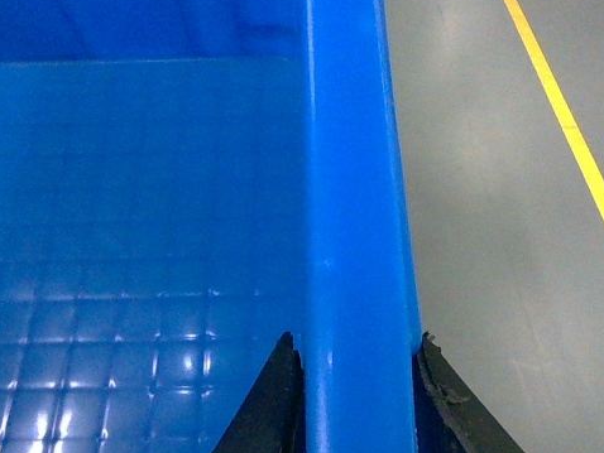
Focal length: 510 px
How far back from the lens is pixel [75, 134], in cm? Close to 28.3 centimeters.
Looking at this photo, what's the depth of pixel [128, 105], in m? 0.288 meters or so.
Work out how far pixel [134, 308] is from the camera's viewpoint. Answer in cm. Roughly 24.3 centimeters from the viewpoint.
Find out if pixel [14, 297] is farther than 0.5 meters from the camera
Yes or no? no
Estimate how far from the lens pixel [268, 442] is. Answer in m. Around 0.068 meters.
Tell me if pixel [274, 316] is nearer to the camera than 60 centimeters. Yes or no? yes
